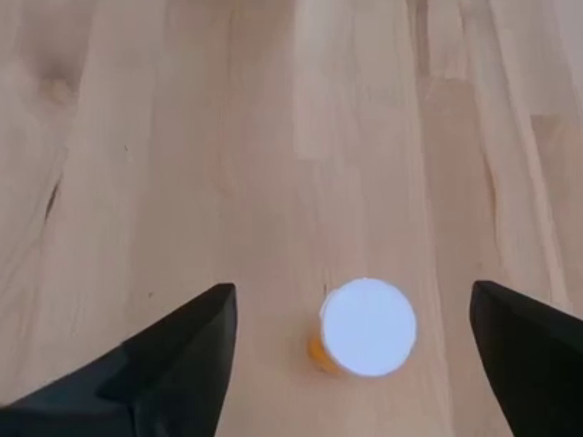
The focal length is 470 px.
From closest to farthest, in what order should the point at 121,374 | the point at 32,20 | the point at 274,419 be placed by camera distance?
1. the point at 121,374
2. the point at 274,419
3. the point at 32,20

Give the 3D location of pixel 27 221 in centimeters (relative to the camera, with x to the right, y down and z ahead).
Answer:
(-15.4, 0.2, 28.1)

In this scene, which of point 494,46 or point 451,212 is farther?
point 494,46

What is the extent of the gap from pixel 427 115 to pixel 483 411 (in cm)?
20.6

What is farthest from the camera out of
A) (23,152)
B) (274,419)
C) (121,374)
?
(23,152)

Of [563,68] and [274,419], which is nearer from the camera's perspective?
[274,419]

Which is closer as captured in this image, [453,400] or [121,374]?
[121,374]

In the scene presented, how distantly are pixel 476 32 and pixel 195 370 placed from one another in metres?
0.39

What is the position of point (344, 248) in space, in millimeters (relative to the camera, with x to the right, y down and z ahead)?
(34, 19, 296)

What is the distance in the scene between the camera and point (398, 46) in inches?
14.24

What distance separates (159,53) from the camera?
0.33 meters

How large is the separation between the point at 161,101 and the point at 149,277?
0.397ft

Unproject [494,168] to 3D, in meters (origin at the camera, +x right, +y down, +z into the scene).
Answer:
(0.149, -0.037, 0.332)

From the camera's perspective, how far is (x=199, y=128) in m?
0.32

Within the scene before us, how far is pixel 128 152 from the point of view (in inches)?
11.96

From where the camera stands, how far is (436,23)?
37.5 centimetres

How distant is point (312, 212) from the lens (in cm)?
30.3

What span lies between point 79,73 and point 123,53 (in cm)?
3.2

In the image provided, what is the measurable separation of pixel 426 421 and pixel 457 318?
0.216 ft

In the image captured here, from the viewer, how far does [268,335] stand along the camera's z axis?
272mm

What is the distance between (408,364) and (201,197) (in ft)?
0.54

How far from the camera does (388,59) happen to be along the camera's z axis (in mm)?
356

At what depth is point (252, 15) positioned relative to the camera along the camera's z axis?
0.36 m
